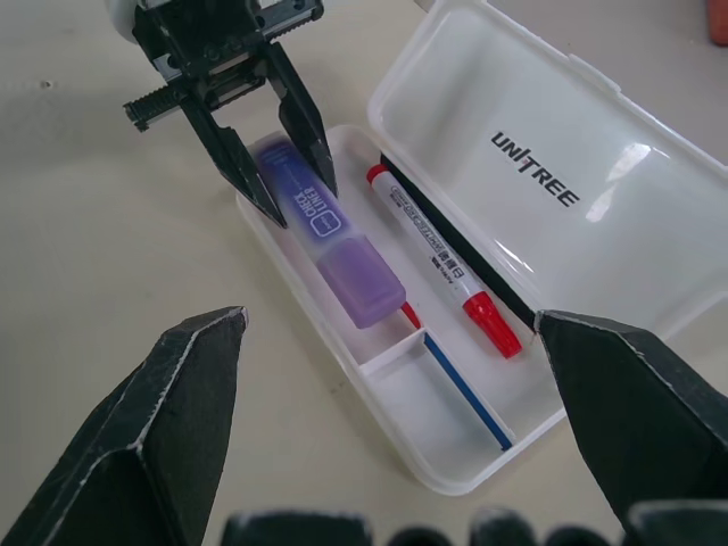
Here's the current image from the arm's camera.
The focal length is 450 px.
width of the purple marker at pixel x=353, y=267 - 0.023 m
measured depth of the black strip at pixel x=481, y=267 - 0.227 m
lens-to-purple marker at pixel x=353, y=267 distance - 0.194 m
